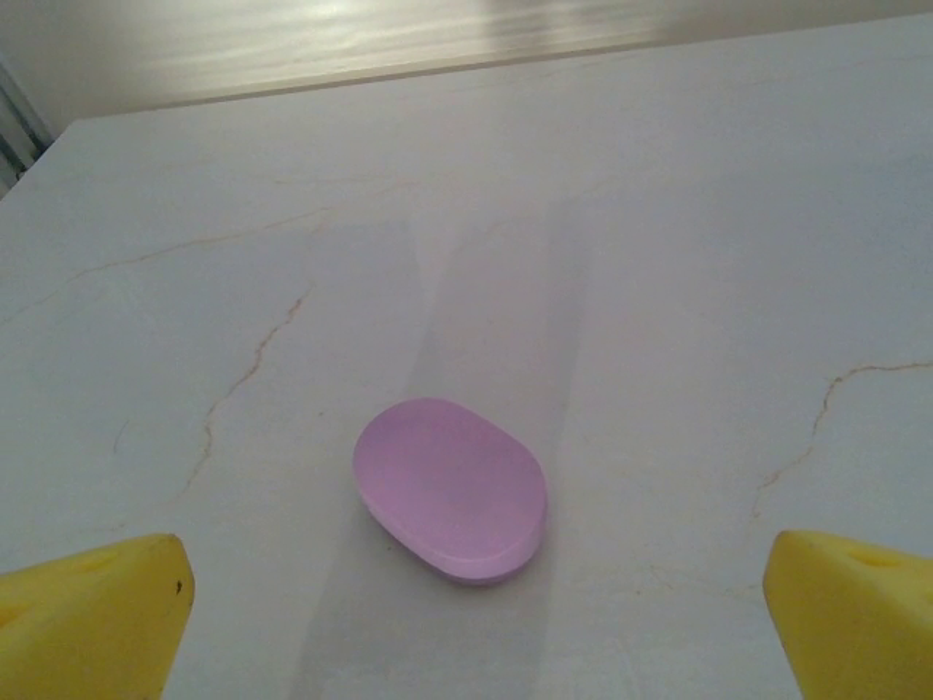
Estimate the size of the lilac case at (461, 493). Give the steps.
Real size: about 5.9 cm
Edge pixels: (364, 429), (539, 546)
Size in pixels = sqrt((539 - 364)^2 + (546 - 429)^2) = 211 px
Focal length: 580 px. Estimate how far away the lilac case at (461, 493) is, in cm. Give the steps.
Depth = focal length * real size / size in pixels = 580 * 5.9 / 211 = 16.2 cm
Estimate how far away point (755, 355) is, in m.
0.20
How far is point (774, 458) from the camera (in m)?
0.18
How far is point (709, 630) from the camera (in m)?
0.15
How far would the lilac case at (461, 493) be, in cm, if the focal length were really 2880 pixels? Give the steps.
Depth = focal length * real size / size in pixels = 2880 * 5.9 / 211 = 80.5 cm
